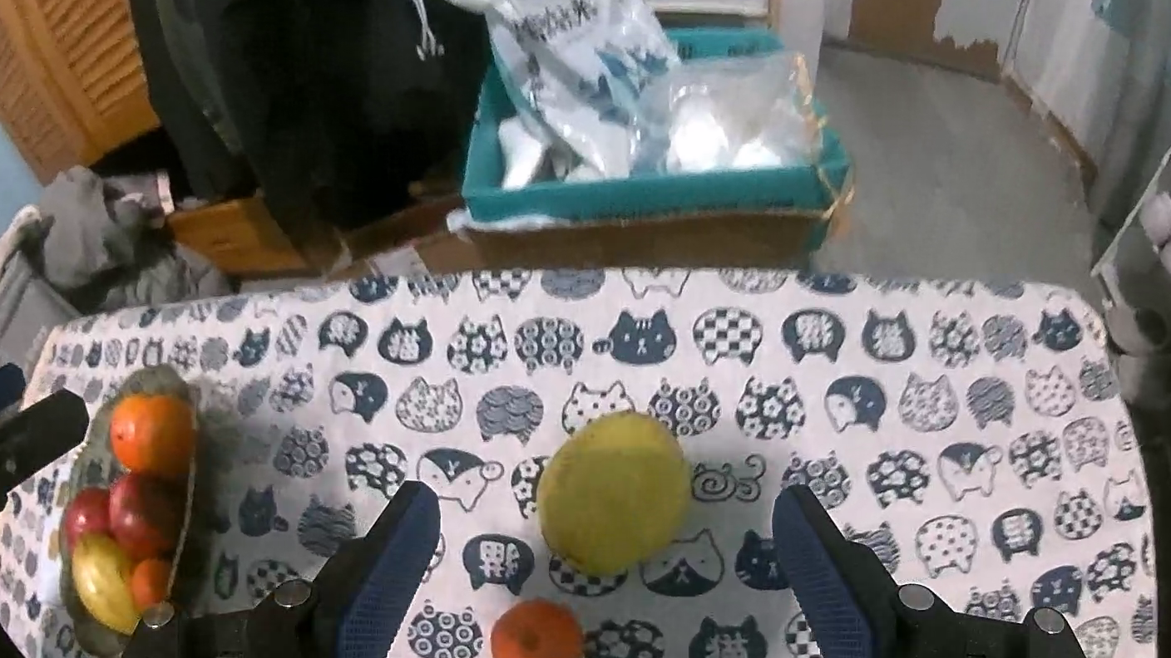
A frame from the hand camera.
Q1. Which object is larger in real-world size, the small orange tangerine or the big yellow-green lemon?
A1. the big yellow-green lemon

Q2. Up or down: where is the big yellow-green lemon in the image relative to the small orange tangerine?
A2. up

